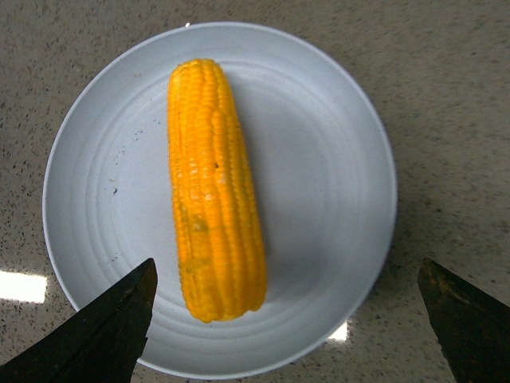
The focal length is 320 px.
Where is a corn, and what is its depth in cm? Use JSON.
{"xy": [218, 237], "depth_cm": 16.7}
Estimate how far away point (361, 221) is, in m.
0.197
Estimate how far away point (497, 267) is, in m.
0.198
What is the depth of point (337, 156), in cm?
20.9
